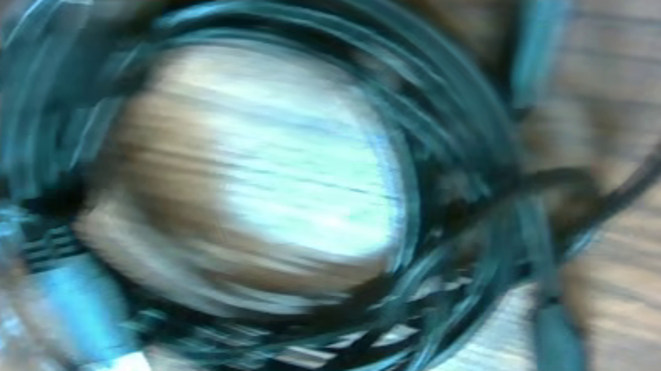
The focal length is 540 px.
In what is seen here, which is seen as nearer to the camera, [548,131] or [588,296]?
[548,131]

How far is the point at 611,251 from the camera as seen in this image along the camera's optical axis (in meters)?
0.129

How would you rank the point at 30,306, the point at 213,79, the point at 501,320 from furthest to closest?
the point at 30,306
the point at 501,320
the point at 213,79

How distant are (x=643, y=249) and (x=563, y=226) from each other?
20 millimetres

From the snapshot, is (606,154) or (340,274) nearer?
(606,154)

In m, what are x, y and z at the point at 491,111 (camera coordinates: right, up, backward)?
(0.032, 0.015, -0.110)

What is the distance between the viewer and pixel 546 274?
0.132 metres

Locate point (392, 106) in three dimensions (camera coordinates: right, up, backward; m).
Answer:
(0.013, 0.017, -0.116)

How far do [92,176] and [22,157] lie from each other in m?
0.017

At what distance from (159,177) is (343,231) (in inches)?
1.99

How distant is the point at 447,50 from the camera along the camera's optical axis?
107 millimetres

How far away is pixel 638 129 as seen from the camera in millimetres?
112

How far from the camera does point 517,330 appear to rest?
0.483 ft

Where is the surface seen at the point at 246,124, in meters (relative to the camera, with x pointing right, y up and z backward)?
(-0.020, 0.014, -0.129)

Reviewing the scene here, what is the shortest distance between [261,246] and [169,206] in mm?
27

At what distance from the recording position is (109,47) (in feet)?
0.383

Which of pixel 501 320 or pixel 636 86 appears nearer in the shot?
pixel 636 86

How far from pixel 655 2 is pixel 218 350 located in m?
0.133

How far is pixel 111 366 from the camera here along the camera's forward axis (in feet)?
0.428

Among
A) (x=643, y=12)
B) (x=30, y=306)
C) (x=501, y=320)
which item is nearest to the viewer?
(x=643, y=12)

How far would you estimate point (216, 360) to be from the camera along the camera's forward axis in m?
0.154

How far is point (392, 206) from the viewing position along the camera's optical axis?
0.439 feet

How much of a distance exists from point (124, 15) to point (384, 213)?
73 mm
